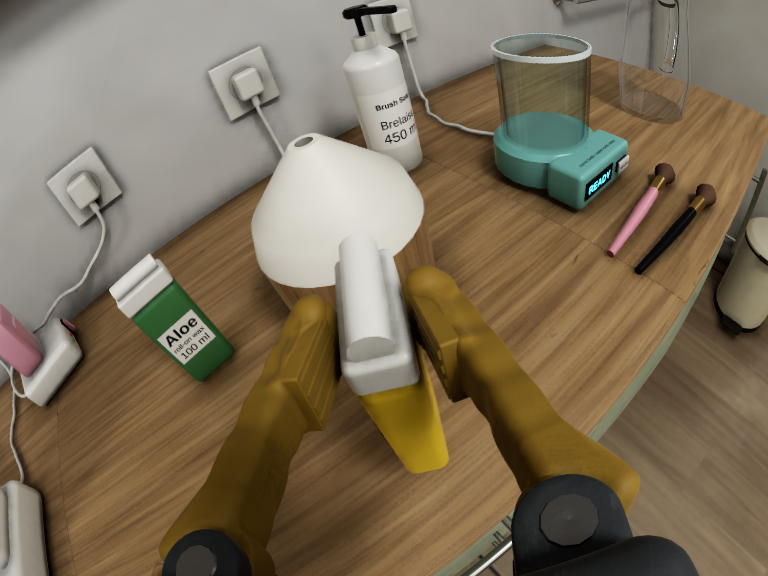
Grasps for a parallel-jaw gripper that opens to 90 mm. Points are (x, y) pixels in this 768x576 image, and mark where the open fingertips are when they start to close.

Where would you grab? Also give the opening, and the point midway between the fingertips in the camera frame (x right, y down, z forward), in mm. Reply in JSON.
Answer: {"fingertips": [[627, 205], [655, 220]], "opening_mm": 36, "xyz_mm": [267, -78, 340]}

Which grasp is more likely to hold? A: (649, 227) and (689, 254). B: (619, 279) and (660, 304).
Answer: A

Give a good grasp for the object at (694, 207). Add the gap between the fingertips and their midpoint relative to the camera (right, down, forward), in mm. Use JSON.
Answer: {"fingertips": [[664, 223], [690, 242]], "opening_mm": 35, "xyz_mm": [293, -55, 311]}

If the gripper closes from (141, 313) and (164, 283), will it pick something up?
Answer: No

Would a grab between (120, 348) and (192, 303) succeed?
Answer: No

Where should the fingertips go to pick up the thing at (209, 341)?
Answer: [[121, 320], [188, 276]]

